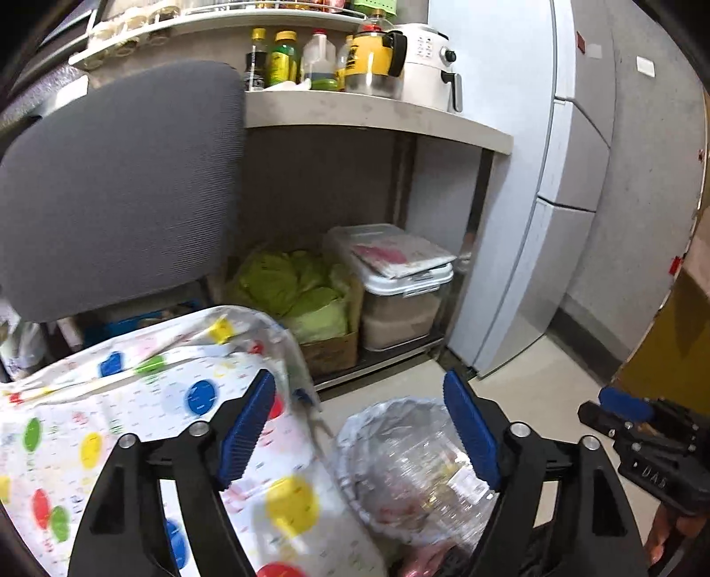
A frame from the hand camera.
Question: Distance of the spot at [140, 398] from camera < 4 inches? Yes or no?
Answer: no

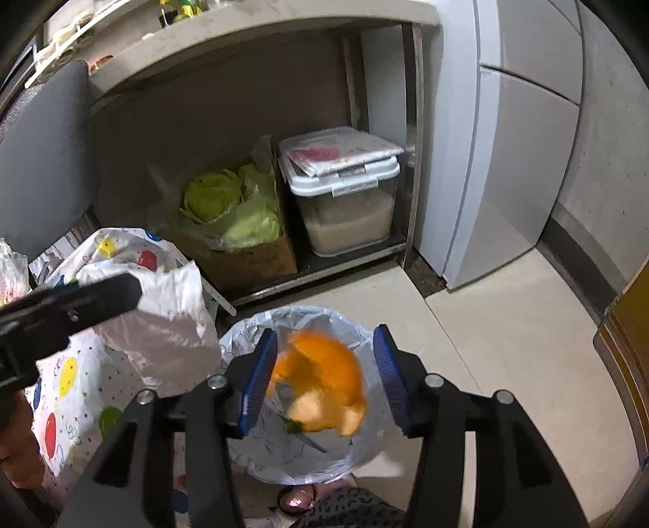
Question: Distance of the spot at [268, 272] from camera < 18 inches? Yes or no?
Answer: no

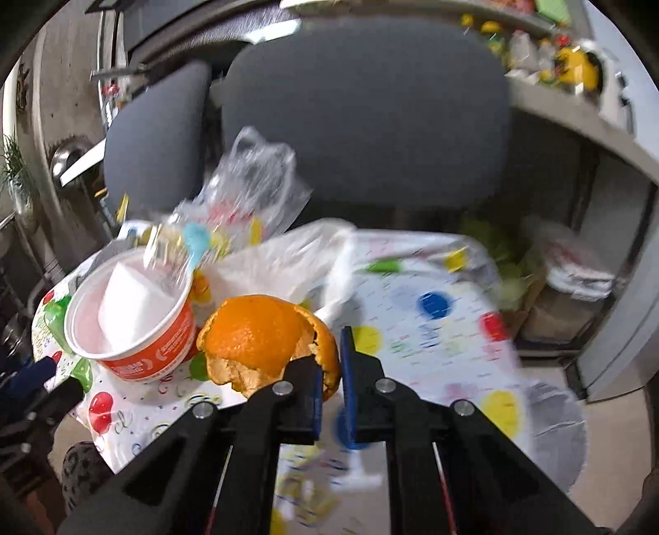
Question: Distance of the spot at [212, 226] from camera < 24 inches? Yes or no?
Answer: yes

